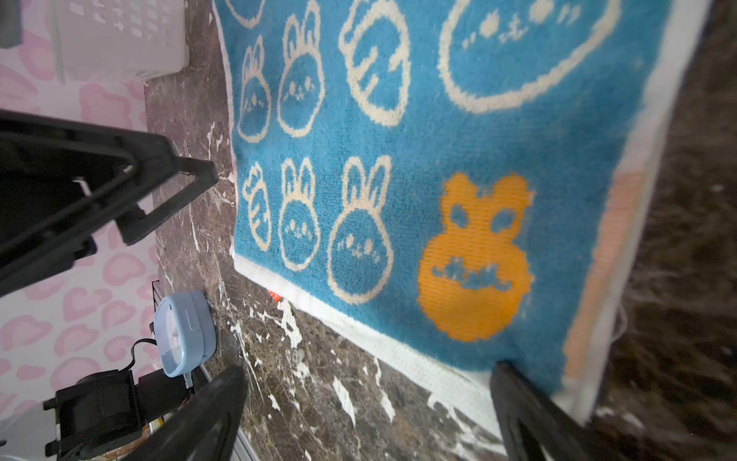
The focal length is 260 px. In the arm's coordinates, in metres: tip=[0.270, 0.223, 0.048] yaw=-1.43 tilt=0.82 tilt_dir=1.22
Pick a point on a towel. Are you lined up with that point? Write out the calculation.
Towel: at (449, 135)
Where the gripper would land, going straight down: (415, 340)
Gap right in the picture ≈ 0.014 m
Gap up in the picture ≈ 0.084 m
Picture right, in the arm's axes = (cos(yaw), sin(yaw)) = (cos(-1.43), sin(-1.43)) = (0.140, -0.990)
Picture up, in the arm's axes = (-sin(yaw), cos(yaw)) = (0.990, 0.140)
Move = gap right × picture right + gap up × picture up = 0.014 × (0.140, -0.990) + 0.084 × (0.990, 0.140) = (0.085, -0.002) m
Goal = tip + move = (0.270, 0.223) + (0.085, -0.002) = (0.355, 0.221) m
Distance to move = √(0.085² + (-0.002)²) = 0.085 m
Lined up (within 0.02 m)? 0.085 ≥ 0.02, so no
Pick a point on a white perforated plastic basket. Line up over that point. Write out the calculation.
White perforated plastic basket: at (116, 40)
Where the gripper would land, going straight down: (415, 340)
Gap right in the picture ≈ -0.307 m
Gap up in the picture ≈ 0.207 m
Picture right, in the arm's axes = (cos(yaw), sin(yaw)) = (cos(-1.43), sin(-1.43)) = (0.140, -0.990)
Picture up, in the arm's axes = (-sin(yaw), cos(yaw)) = (0.990, 0.140)
Move = gap right × picture right + gap up × picture up = -0.307 × (0.140, -0.990) + 0.207 × (0.990, 0.140) = (0.162, 0.333) m
Goal = tip + move = (0.270, 0.223) + (0.162, 0.333) = (0.432, 0.556) m
Distance to move = √(0.162² + 0.333²) = 0.370 m
Lined up to begin with (within 0.02 m)? 0.370 ≥ 0.02, so no
